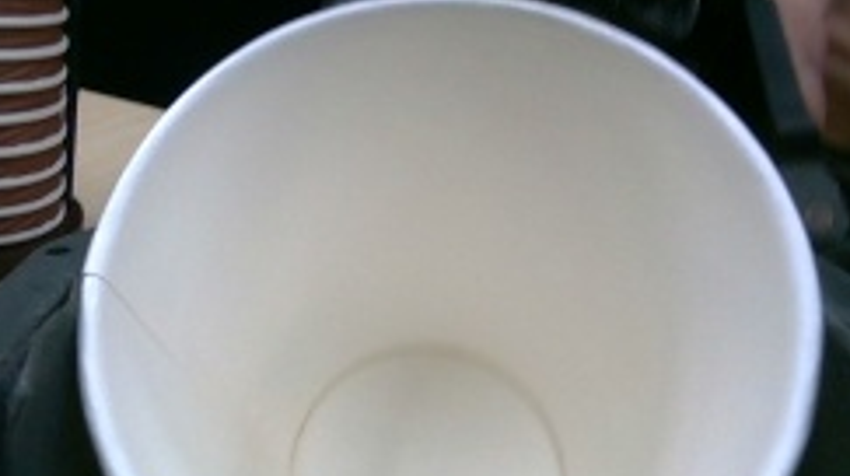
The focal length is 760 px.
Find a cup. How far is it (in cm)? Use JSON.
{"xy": [449, 320], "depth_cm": 13.1}
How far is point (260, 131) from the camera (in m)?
0.094
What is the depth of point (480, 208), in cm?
11.0
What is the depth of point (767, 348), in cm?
7.3
